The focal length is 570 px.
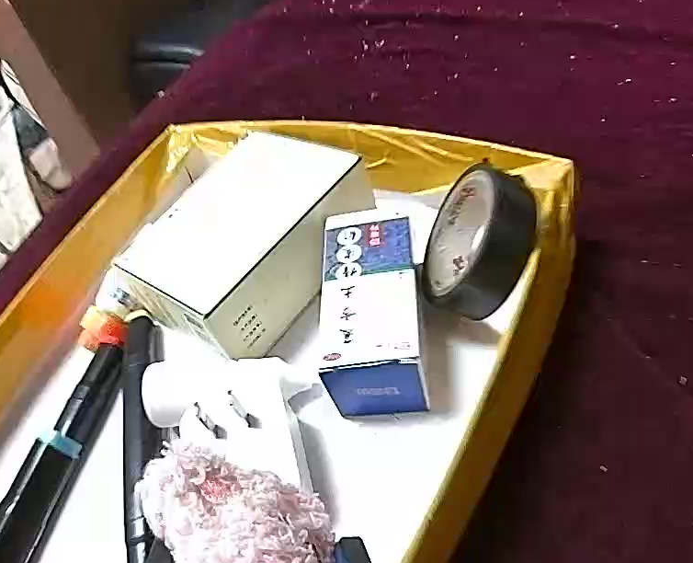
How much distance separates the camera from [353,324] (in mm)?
192

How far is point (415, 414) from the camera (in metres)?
0.201

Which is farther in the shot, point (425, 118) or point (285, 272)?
point (425, 118)

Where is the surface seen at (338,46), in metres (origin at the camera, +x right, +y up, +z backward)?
(0.000, 0.191, -0.431)

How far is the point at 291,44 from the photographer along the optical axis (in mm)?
452

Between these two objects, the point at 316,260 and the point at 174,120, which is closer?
the point at 316,260

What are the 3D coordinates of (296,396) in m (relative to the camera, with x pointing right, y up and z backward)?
(-0.019, -0.045, -0.218)

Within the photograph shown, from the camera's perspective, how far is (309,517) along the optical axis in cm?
10.4

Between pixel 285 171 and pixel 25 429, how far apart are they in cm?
17.8

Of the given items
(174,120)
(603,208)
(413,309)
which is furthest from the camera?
(174,120)

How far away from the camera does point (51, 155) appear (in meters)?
1.444

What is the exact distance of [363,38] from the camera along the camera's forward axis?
17.03 inches

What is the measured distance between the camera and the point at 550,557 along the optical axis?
0.520 feet

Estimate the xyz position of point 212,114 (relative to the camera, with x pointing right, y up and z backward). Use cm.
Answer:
(-9.4, 12.7, -40.2)

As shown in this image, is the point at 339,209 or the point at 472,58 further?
the point at 472,58

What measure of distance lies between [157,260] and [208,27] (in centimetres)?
121.4

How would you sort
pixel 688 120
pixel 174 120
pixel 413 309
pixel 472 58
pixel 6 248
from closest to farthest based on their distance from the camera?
pixel 413 309 < pixel 688 120 < pixel 472 58 < pixel 174 120 < pixel 6 248

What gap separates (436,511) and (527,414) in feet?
0.233

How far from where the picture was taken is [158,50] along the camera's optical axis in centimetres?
124.8

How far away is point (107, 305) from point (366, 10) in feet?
1.196

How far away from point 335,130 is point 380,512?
0.174 m

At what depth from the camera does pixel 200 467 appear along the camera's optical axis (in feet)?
0.354

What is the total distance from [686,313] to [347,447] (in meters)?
0.152
